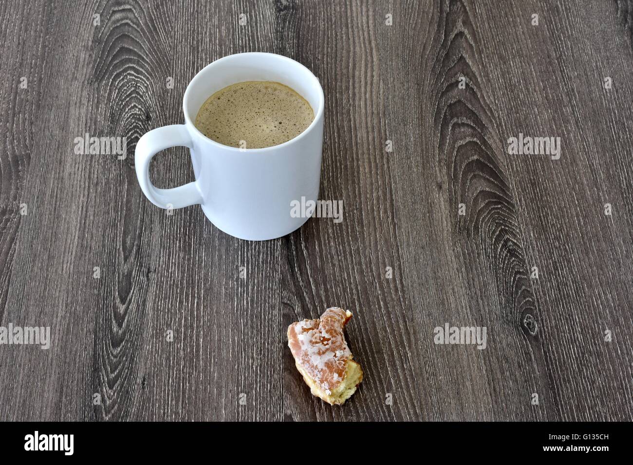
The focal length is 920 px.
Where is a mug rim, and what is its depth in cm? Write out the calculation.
Pixel: (261, 149)
Edge pixels: (182, 107), (324, 102)
Span in pixels = √((324 − 182)² + (107 − 102)²) = 142 px
Physical span ≈ 8.2 cm
Depth = focal length × physical span / span in pixels = 920 × 8.2 / 142 = 53.1 cm
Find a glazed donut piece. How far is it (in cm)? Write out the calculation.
Pixel: (325, 356)
Edge pixels: (313, 319), (340, 403)
Span in pixels = √((340 − 313)² + (403 − 319)²) = 88 px
Physical span ≈ 5.1 cm
Depth = focal length × physical span / span in pixels = 920 × 5.1 / 88 = 53.3 cm
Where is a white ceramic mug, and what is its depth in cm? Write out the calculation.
Pixel: (236, 170)
Edge pixels: (212, 222), (286, 57)
Span in pixels = √((286 − 212)² + (222 − 57)²) = 181 px
Physical span ≈ 10.9 cm
Depth = focal length × physical span / span in pixels = 920 × 10.9 / 181 = 55.4 cm
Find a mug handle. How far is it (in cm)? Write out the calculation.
Pixel: (145, 157)
Edge pixels: (156, 128), (173, 207)
Span in pixels = √((173 − 156)² + (207 − 128)²) = 81 px
Physical span ≈ 4.7 cm
Depth = focal length × physical span / span in pixels = 920 × 4.7 / 81 = 53.4 cm
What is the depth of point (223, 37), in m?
0.691
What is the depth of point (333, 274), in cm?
58.2
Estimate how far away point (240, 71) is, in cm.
56.9
